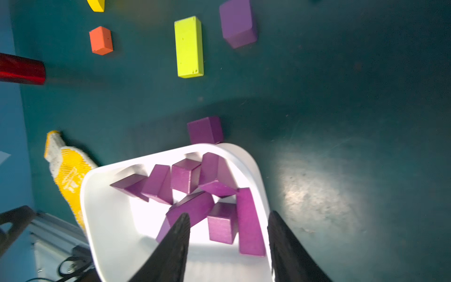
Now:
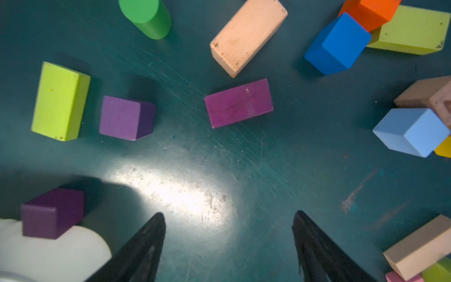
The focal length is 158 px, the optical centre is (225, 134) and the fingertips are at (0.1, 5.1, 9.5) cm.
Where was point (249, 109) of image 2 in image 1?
out of view
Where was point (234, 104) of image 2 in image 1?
out of view
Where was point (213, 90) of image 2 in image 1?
out of view
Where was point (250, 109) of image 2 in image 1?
out of view
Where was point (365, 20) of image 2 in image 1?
out of view
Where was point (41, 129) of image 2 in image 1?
[183, 71]
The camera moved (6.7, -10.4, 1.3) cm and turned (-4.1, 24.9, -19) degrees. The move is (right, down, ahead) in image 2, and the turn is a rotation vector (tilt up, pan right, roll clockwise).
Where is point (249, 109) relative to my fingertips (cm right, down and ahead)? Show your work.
Match in image 1: out of view, so can't triangulate
Estimated depth ≈ 14.4 cm
Right of the camera ≈ 2.2 cm
Down from the camera ≈ -2.1 cm
From the fingertips = (right, down, depth) - fingertips = (2.2, -2.1, 14.4) - (0.1, 5.1, 9.5) = (2.1, -7.2, 4.9) cm
Between the fingers? no
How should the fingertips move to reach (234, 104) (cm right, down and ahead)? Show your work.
Match in image 1: out of view, so can't triangulate
Estimated depth ≈ 14.3 cm
Right of the camera ≈ 0.8 cm
Down from the camera ≈ -2.5 cm
From the fingertips = (right, down, depth) - fingertips = (0.8, -2.5, 14.3) - (0.1, 5.1, 9.5) = (0.7, -7.6, 4.8) cm
Between the fingers? no
